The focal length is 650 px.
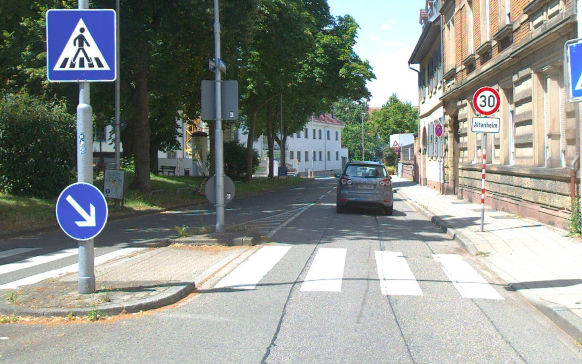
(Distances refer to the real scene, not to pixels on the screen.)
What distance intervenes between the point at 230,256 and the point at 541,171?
320 inches

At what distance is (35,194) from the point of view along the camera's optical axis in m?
21.6

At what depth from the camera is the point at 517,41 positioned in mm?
17227

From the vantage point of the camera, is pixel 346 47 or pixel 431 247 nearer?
pixel 431 247

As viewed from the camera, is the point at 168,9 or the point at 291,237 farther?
the point at 168,9

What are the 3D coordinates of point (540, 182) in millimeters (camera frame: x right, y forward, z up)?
(5951, 15247, -1)

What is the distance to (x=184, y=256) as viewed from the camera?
35.8ft

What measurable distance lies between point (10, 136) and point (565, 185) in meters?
16.3

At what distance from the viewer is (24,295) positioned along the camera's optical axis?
7.08m

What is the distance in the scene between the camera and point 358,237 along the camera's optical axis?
539 inches

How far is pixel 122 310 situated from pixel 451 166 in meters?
24.6

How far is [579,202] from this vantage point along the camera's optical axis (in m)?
12.4

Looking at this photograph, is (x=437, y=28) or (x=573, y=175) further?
(x=437, y=28)

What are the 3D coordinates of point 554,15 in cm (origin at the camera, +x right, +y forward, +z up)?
(580, 1395, 348)

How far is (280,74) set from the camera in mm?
45008

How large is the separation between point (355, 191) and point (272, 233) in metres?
5.55

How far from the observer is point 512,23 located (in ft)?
57.8

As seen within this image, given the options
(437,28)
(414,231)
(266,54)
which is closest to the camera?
(414,231)

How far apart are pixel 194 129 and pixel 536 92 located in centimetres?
5585

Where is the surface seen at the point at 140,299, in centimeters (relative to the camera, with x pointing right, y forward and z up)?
(-158, 699, -118)

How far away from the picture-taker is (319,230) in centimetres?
1511

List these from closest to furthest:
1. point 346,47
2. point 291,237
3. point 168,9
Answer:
point 291,237 < point 168,9 < point 346,47

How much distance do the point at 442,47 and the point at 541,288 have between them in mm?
22853
